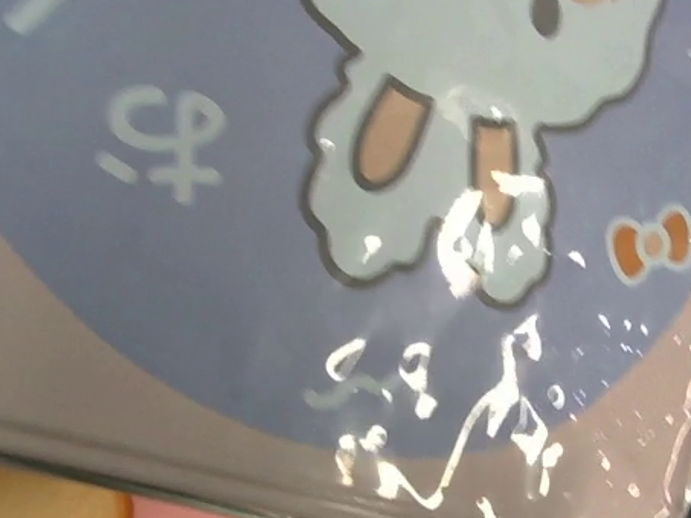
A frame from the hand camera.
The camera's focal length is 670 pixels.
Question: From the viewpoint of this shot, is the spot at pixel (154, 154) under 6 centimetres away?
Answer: Nope

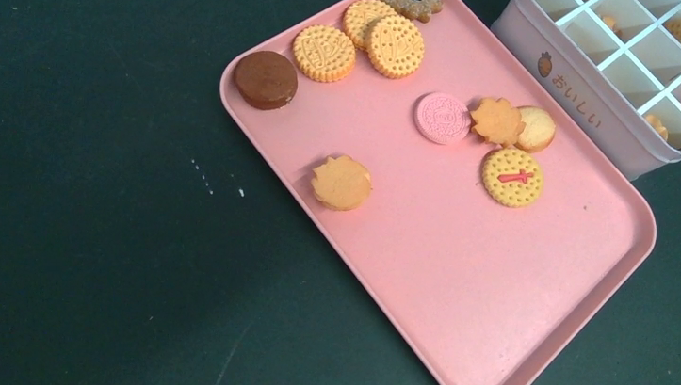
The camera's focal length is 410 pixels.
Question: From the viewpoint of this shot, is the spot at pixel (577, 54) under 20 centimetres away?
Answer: Nope

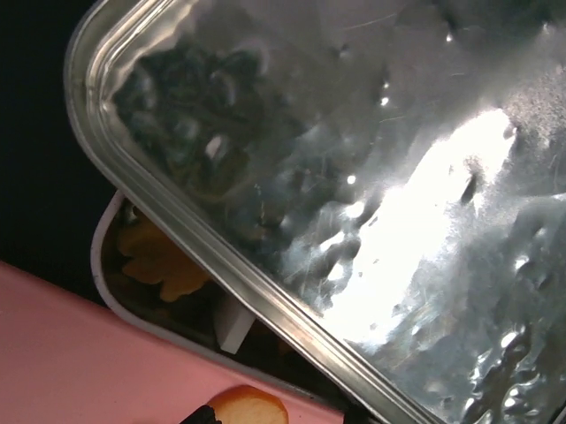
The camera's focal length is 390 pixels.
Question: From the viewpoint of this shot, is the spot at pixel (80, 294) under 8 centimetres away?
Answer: Nope

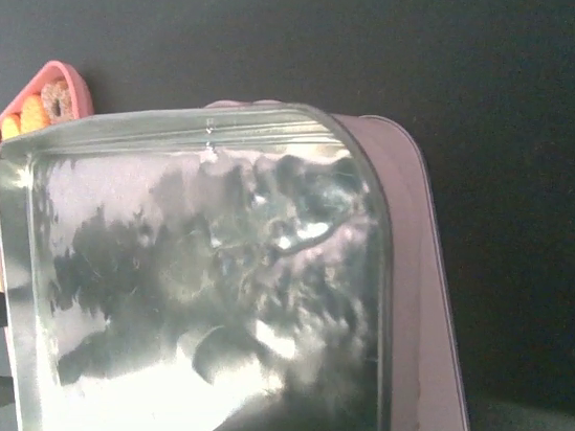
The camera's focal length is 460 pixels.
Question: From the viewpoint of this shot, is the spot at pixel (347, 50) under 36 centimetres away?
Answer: Yep

